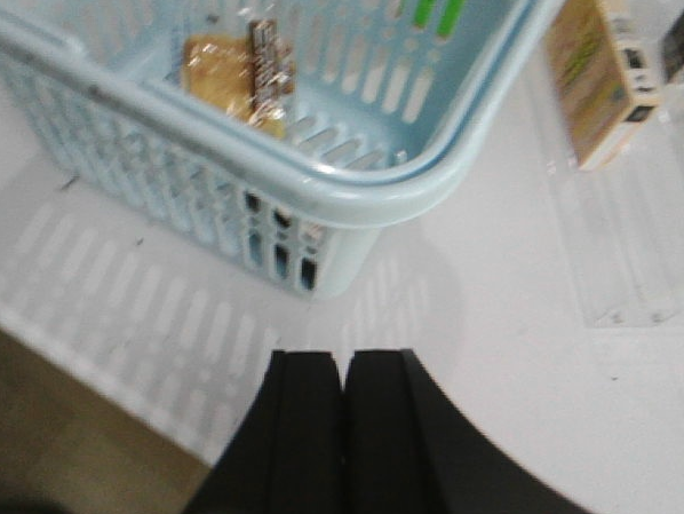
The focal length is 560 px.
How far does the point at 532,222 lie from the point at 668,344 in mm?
132

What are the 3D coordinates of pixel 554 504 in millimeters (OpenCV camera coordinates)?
(25, 30, 69)

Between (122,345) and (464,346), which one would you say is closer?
(122,345)

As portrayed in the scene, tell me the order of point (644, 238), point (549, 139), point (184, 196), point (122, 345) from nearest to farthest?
point (184, 196) → point (122, 345) → point (644, 238) → point (549, 139)

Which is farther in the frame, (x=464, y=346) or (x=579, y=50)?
(x=579, y=50)

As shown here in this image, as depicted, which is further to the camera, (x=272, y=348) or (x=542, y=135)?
(x=542, y=135)

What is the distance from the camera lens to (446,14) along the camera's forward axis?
0.38 metres

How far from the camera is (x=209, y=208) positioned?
335mm

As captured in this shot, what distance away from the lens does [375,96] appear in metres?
0.45

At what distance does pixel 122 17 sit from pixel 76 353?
26.0cm

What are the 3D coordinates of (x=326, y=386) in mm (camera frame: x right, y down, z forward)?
(-3, 23, 101)

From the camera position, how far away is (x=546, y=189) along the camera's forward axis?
482mm

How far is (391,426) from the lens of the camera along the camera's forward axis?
9.1cm

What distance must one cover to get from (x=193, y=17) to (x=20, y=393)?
92.6 cm

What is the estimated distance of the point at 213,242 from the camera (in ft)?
1.27

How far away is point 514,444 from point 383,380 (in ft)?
1.02

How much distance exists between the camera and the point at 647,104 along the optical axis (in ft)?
1.37

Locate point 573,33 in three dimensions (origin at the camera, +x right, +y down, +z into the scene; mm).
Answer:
(202, -195, 494)

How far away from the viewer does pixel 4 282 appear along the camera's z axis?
38.4 cm

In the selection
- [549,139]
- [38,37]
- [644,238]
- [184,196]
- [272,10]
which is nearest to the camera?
[38,37]

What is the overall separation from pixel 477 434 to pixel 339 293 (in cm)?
31.0

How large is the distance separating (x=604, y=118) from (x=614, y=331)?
166 millimetres

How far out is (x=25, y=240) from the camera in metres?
0.40
